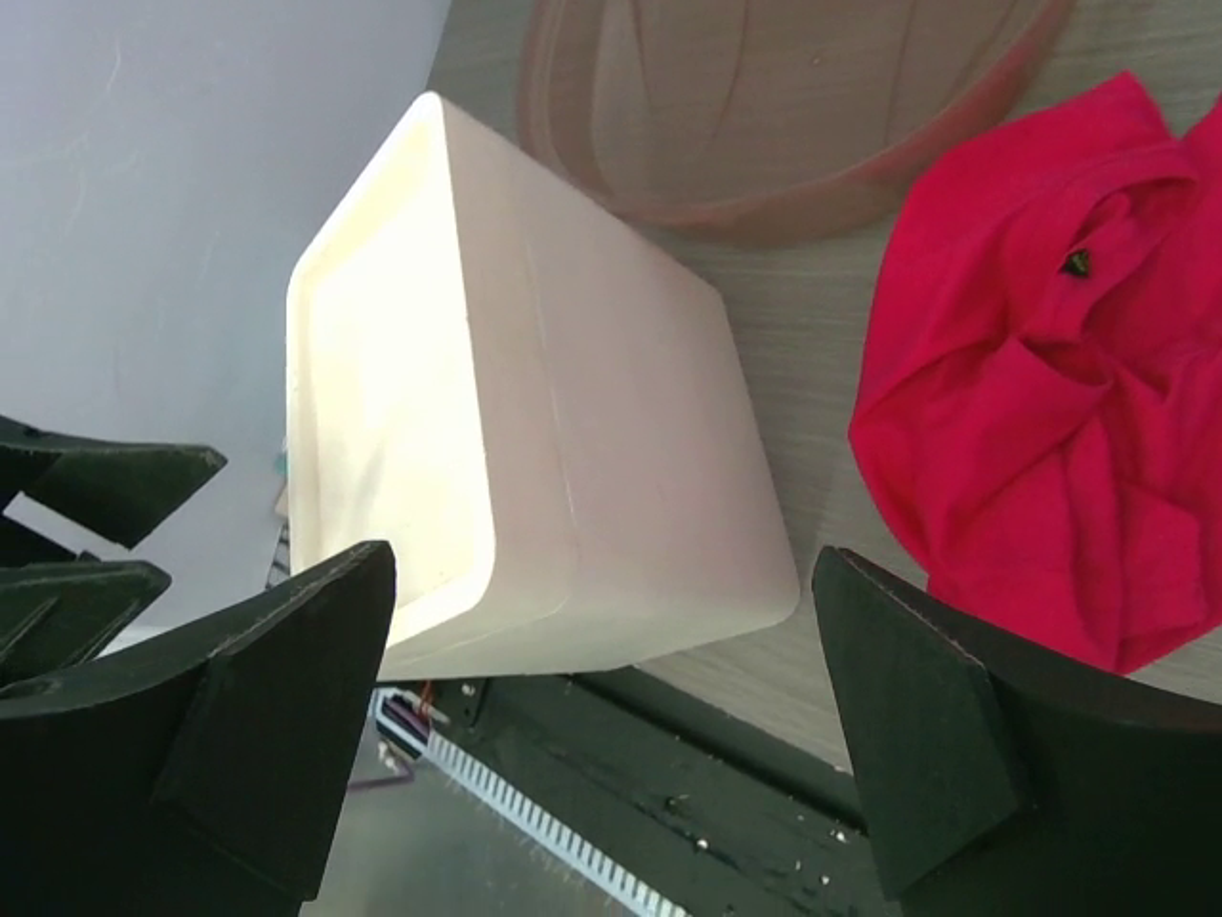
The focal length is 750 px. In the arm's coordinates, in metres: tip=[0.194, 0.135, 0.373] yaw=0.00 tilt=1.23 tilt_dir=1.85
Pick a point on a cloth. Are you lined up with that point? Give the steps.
Cloth: at (1037, 428)
Going straight down, the gripper lands at: (998, 620)
Error right in the picture ≈ 0.043 m
Error up in the picture ≈ 0.090 m
Picture right, in the arm's axes = (cos(yaw), sin(yaw)) = (cos(0.00), sin(0.00)) = (1.000, 0.000)
Picture up, in the arm's axes = (-sin(yaw), cos(yaw)) = (0.000, 1.000)
Move = error right × picture right + error up × picture up = 0.043 × (1.000, 0.000) + 0.090 × (0.000, 1.000) = (0.043, 0.090) m
Goal = tip + move = (0.194, 0.135) + (0.043, 0.090) = (0.237, 0.225) m
Length of the move = √(0.043² + 0.090²) = 0.100 m
Lined up (within 0.02 m)? 0.100 ≥ 0.02, so no
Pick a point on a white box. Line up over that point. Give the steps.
White box: at (520, 409)
Going straight down, the gripper lands at: (998, 620)
Error right in the picture ≈ -0.137 m
Error up in the picture ≈ 0.087 m
Picture right, in the arm's axes = (cos(yaw), sin(yaw)) = (cos(0.00), sin(0.00)) = (1.000, 0.000)
Picture up, in the arm's axes = (-sin(yaw), cos(yaw)) = (0.000, 1.000)
Move = error right × picture right + error up × picture up = -0.137 × (1.000, 0.000) + 0.087 × (0.000, 1.000) = (-0.137, 0.087) m
Goal = tip + move = (0.194, 0.135) + (-0.137, 0.087) = (0.057, 0.222) m
Length of the move = √((-0.137)² + 0.087²) = 0.162 m
Lined up already (within 0.02 m)? 0.162 ≥ 0.02, so no
